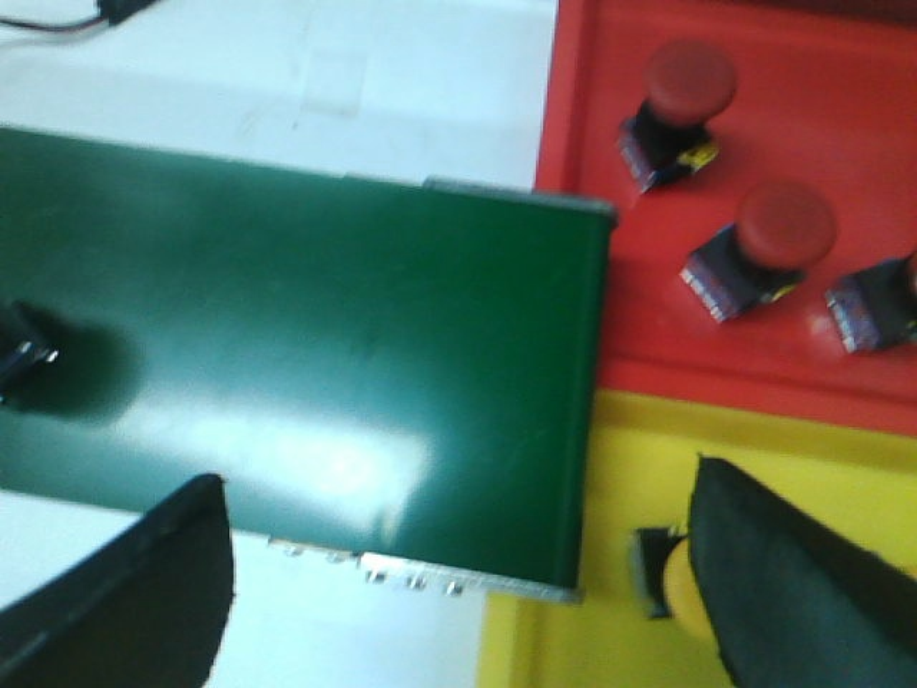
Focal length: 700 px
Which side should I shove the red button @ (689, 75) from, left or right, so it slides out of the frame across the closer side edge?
left

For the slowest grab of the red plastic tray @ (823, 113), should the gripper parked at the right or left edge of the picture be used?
left

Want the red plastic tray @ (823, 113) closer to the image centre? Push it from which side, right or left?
right

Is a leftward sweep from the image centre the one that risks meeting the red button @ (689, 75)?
no

